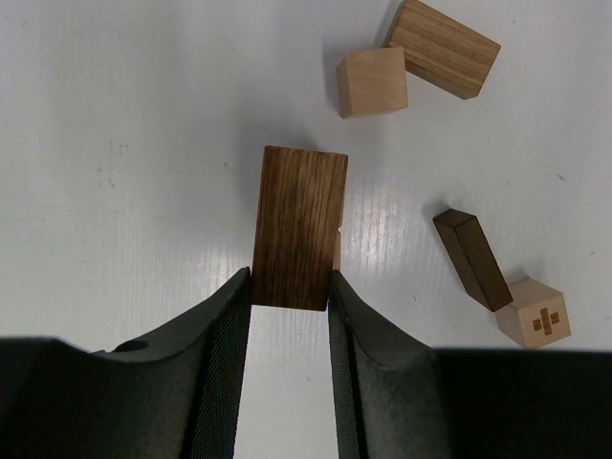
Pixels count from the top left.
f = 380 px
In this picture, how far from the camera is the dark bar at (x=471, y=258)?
211 mm.
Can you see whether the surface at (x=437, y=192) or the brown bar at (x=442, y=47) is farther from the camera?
The surface at (x=437, y=192).
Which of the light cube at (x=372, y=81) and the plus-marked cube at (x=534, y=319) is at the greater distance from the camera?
The plus-marked cube.
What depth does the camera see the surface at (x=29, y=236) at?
213 mm.
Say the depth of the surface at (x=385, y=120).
219 mm.
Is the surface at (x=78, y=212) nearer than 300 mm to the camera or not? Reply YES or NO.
YES.
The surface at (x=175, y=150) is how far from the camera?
211 mm.
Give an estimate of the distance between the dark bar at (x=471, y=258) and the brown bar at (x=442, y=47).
117 mm.
